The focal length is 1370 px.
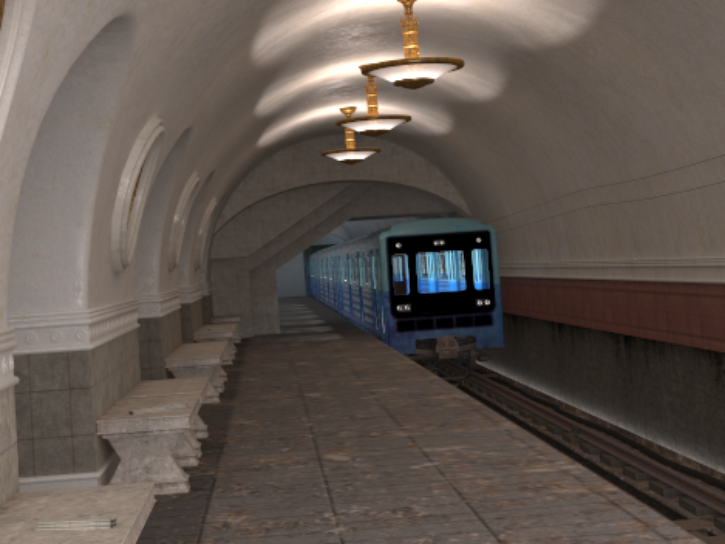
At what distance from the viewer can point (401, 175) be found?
2765cm

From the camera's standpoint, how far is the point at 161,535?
7604 millimetres

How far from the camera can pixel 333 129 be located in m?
26.2

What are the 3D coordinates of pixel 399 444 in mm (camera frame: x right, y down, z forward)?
(284, 1319, 10681)

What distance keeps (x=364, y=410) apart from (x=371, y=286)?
14.3 m

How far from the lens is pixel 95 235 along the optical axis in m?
9.08

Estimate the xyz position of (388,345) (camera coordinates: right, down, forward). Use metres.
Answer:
(0.47, 1.31, 24.94)

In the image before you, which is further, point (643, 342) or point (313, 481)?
point (643, 342)

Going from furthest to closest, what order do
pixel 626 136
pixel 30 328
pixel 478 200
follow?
pixel 478 200 > pixel 626 136 > pixel 30 328

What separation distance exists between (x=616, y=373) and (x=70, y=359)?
10.8 meters

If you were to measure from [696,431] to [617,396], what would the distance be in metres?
3.30

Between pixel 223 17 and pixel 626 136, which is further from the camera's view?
pixel 626 136

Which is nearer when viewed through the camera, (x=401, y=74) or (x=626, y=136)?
(x=401, y=74)

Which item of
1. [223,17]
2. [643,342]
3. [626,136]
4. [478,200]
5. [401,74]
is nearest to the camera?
[223,17]

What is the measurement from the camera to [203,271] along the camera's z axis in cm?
2682

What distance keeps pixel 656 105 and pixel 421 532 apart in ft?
24.4

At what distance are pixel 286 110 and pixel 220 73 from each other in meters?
7.93

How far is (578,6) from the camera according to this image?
1254 cm

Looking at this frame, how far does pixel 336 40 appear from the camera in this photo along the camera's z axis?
15385mm

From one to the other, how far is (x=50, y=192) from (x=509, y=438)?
13.3ft

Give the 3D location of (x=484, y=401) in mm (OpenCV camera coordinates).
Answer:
(2088, 2195, 23746)

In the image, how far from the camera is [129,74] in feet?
27.4

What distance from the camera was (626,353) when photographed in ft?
58.0
